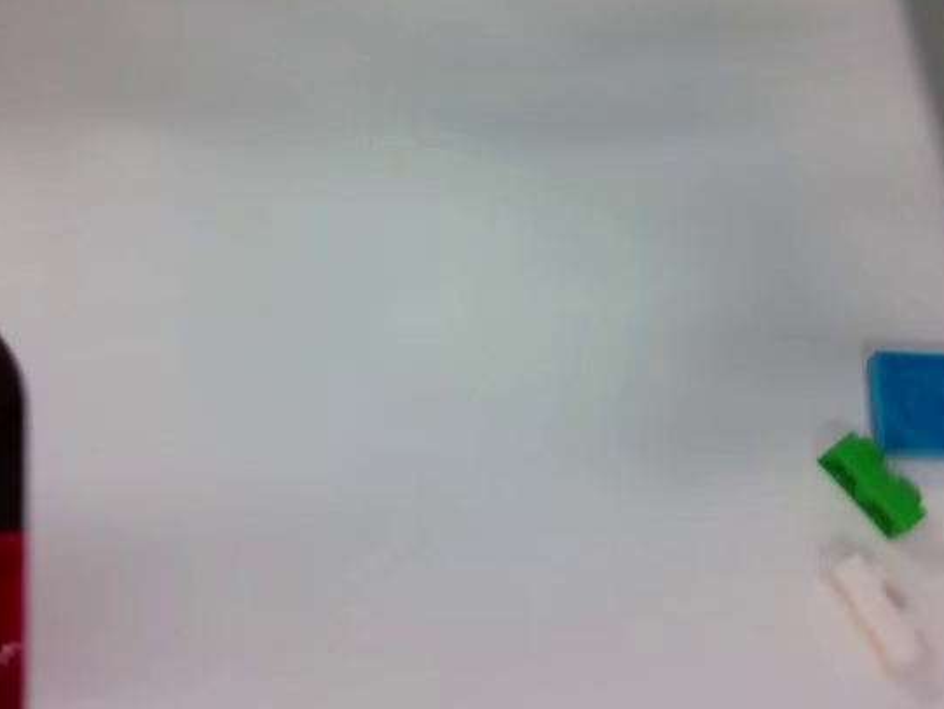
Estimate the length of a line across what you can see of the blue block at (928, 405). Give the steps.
True size ≈ 3.3 cm
Edge pixels: (928, 353), (928, 454)
Apparent size = 454 − 353 = 101 px
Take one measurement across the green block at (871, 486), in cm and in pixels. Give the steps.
True size ≈ 1.4 cm
Edge pixels: (856, 501), (889, 470)
Apparent size = √((889 − 856)² + (501 − 470)²) = 45 px
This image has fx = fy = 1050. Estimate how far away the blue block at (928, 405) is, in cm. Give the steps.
Distance = focal length × true size ÷ apparent size = 1050 × 3.3 ÷ 101 = 34.3 cm
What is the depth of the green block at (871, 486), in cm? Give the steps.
Distance = focal length × true size ÷ apparent size = 1050 × 1.4 ÷ 45 = 32.7 cm
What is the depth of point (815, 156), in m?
0.378
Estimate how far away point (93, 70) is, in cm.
40.3
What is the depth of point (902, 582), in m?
0.322
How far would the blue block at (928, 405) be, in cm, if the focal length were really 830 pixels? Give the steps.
Distance = focal length × true size ÷ apparent size = 830 × 3.3 ÷ 101 = 27.1 cm
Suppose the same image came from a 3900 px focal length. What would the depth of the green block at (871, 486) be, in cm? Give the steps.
Distance = focal length × true size ÷ apparent size = 3900 × 1.4 ÷ 45 = 121.3 cm
